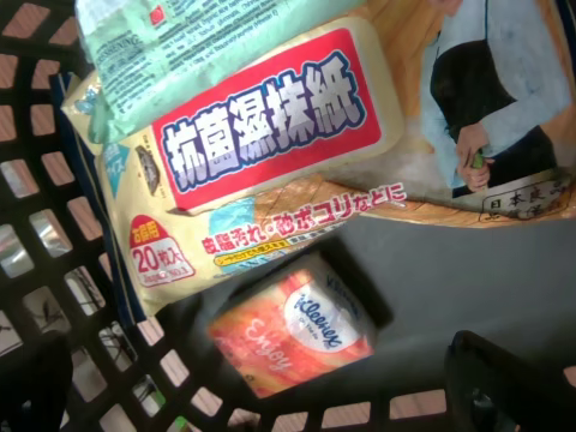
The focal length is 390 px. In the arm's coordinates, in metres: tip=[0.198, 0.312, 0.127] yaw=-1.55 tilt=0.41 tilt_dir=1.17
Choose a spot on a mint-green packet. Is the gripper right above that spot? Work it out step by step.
Mint-green packet: at (168, 47)
Where the gripper would land: (334, 226)
Offset right in the image: about -0.047 m
Offset up in the image: about 0.076 m
Image right, in the arm's axes = (cos(yaw), sin(yaw)) = (cos(-1.55), sin(-1.55)) = (0.021, -1.000)
Image up, in the arm's axes = (-sin(yaw), cos(yaw)) = (1.000, 0.021)
Move = offset right * image right + offset up * image up = -0.047 * (0.021, -1.000) + 0.076 * (1.000, 0.021) = (0.075, 0.049) m
Target = tip + move = (0.198, 0.312) + (0.075, 0.049) = (0.273, 0.361) m
Length of the move = sqrt(0.075^2 + 0.049^2) = 0.090 m
Lined up (within 0.02 m)? 0.090 >= 0.02, so no
